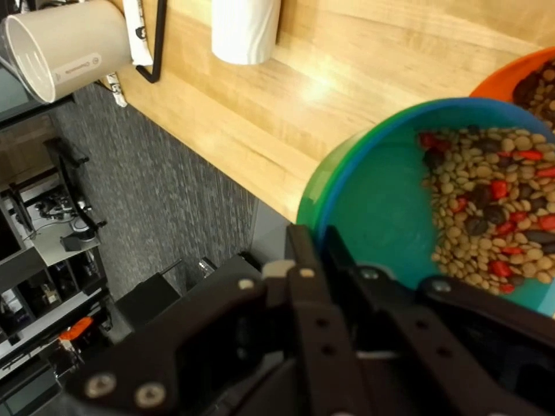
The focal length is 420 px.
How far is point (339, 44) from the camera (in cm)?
31.8
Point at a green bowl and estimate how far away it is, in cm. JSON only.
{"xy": [365, 197], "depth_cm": 19.7}
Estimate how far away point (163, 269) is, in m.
3.441
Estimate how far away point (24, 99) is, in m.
3.111
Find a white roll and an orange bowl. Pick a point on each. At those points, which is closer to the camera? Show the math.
White roll: at (244, 19), depth: about 31.9 cm
Orange bowl: at (495, 88), depth: about 22.5 cm
Comparison: 22.5 < 31.9
Closer to the camera: orange bowl
